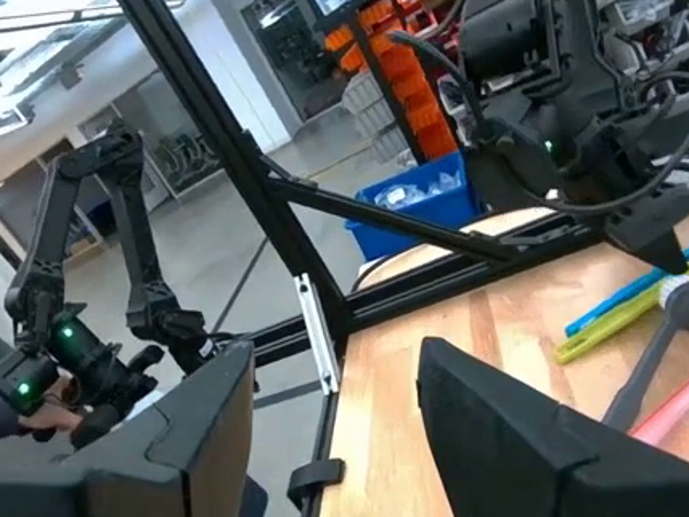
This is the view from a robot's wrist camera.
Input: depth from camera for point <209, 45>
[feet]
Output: From the lens, point <209, 45> is about 16.8ft away.
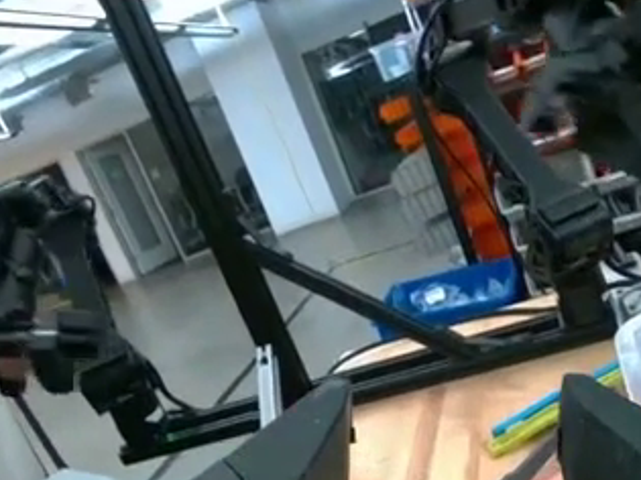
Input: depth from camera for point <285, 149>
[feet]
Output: From the lens, point <285, 149> is about 18.7ft away.
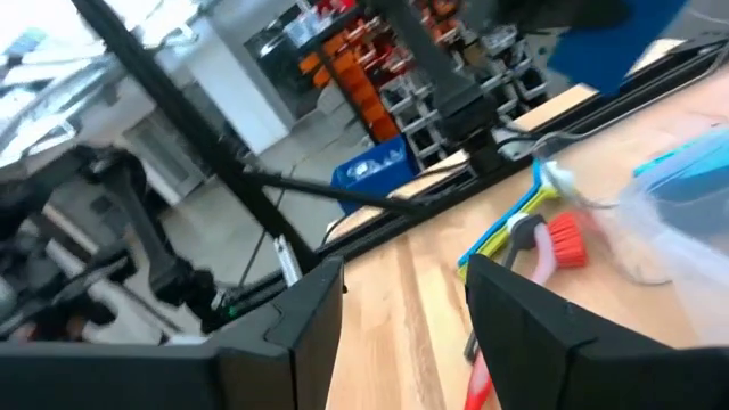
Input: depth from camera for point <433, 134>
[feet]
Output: From the lens, point <433, 134> is about 7.6ft away.
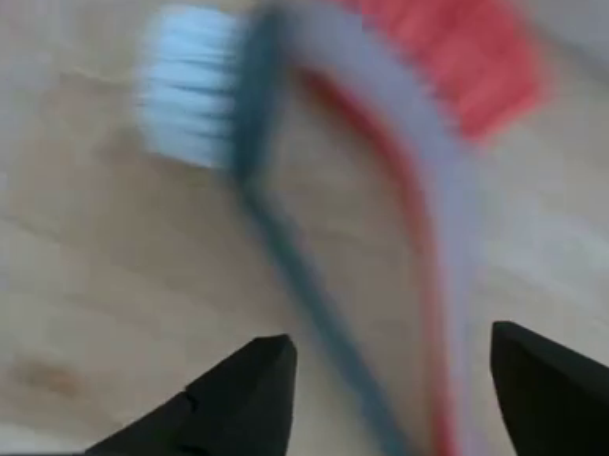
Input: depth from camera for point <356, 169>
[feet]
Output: From the lens, point <356, 169> is about 0.5ft away.
